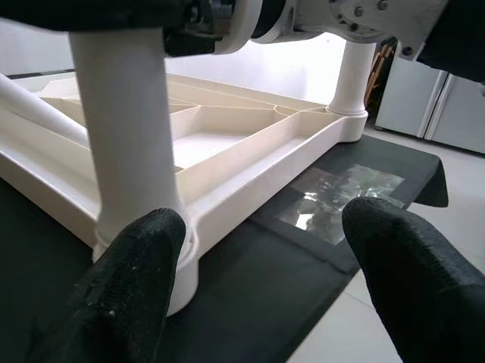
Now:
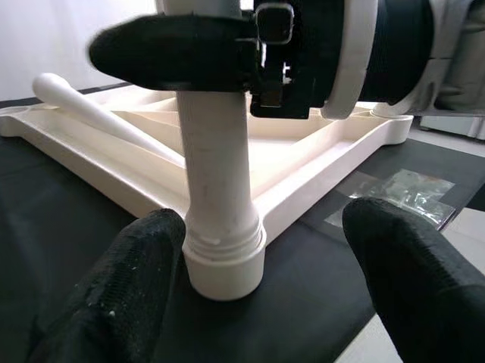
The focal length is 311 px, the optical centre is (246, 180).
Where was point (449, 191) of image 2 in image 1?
[398, 186]
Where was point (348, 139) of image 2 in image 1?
[303, 135]
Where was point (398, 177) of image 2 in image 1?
[351, 172]
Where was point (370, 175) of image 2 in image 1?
[325, 171]
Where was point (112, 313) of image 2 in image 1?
on the gripper
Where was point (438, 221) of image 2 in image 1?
hidden
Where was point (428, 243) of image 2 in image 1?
on the gripper
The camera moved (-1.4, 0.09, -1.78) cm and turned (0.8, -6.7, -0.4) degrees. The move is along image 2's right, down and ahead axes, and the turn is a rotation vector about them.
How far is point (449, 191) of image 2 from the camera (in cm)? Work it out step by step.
Match in image 1: (398, 186)
Lens distortion: small
Corrected for the turn = (398, 186) rotated by (-0.8, 6.7, 0.4) degrees = (446, 192)
Shift in x = 446 - 449 = -3 px, too small to triangulate
Depth ≈ 34.9 cm
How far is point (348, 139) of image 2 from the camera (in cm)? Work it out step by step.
Match in image 1: (303, 135)
Lens distortion: small
Corrected for the turn = (303, 135) rotated by (-0.8, 6.7, 0.4) degrees = (342, 139)
Shift in x = 342 - 348 = -6 px, too small to triangulate
Depth ≈ 45.8 cm
